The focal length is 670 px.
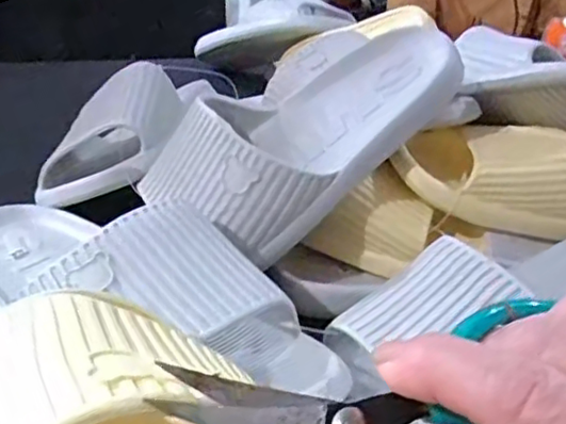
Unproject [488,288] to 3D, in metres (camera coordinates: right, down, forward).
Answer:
(0.111, 0.041, 0.360)

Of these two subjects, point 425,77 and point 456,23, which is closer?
point 425,77

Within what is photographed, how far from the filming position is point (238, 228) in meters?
0.405

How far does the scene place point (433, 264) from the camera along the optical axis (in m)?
0.381

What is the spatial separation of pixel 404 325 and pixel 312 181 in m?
0.103

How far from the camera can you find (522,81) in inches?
18.67

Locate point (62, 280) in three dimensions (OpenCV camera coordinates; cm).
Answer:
(-10.7, 3.3, 32.8)

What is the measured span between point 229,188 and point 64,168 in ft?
0.747

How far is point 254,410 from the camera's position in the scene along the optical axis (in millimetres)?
165

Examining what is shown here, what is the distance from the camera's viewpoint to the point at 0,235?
442mm

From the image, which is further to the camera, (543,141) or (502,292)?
(543,141)

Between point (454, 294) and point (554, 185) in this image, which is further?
point (554, 185)

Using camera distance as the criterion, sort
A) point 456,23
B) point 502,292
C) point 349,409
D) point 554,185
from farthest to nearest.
point 456,23 > point 554,185 > point 502,292 > point 349,409

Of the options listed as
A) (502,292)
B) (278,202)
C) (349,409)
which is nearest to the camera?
(349,409)

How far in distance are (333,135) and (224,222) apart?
0.098 metres

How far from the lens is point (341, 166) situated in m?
0.418

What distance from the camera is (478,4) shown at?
1.443 metres

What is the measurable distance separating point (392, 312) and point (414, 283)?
2.1 cm

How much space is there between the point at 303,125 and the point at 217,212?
0.323 ft

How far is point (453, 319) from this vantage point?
0.360 meters

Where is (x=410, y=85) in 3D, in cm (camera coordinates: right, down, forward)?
(8.4, -8.3, 43.8)

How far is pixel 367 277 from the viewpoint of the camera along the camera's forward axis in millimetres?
477

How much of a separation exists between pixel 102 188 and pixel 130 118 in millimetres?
59
